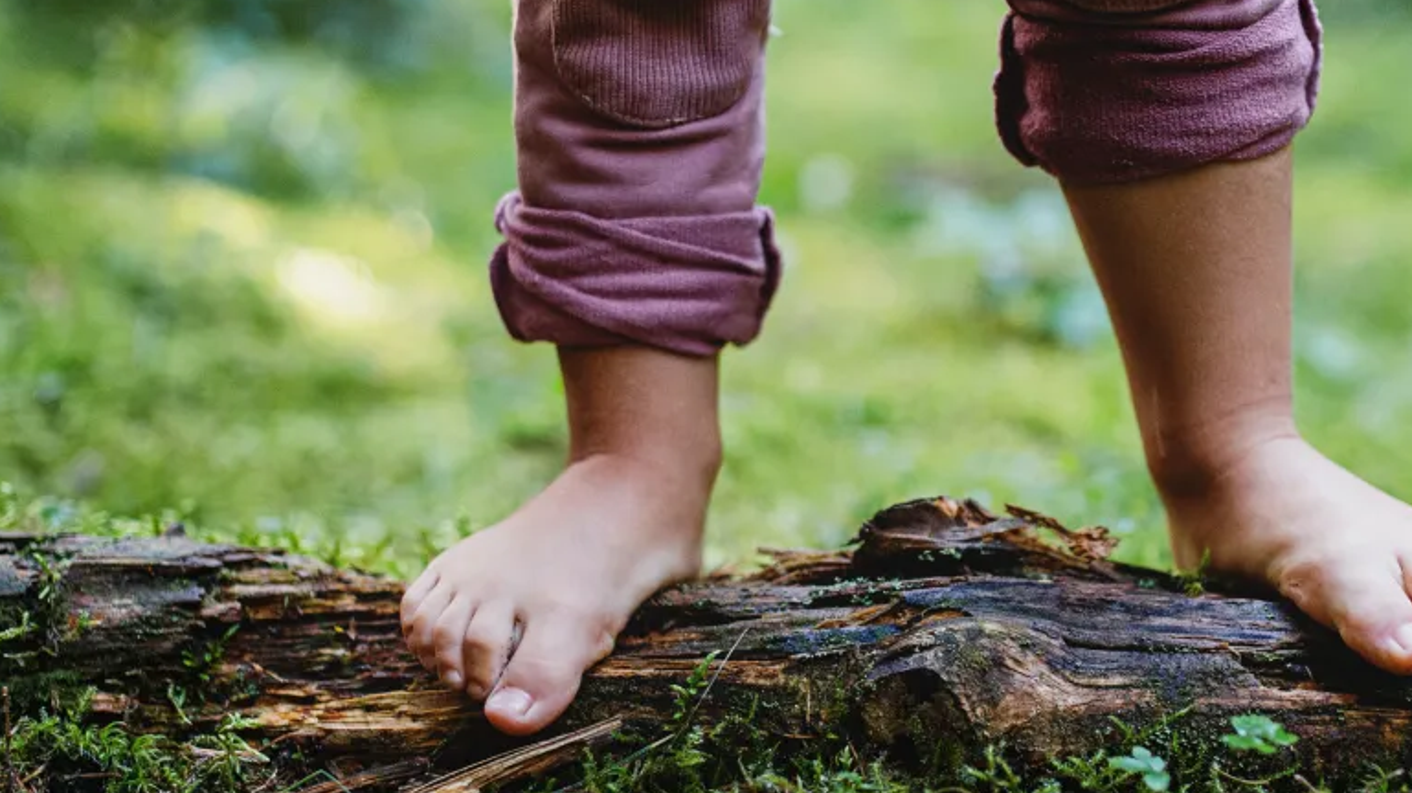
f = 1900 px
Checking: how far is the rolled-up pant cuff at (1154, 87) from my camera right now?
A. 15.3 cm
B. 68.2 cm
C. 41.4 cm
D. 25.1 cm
B

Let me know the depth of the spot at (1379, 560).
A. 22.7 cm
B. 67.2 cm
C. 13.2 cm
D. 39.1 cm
B

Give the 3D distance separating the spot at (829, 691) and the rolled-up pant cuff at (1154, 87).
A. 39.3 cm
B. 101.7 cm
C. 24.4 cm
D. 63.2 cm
C

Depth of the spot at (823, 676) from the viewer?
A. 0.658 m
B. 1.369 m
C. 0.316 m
A

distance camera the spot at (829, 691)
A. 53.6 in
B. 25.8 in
B

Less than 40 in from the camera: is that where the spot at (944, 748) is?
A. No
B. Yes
B

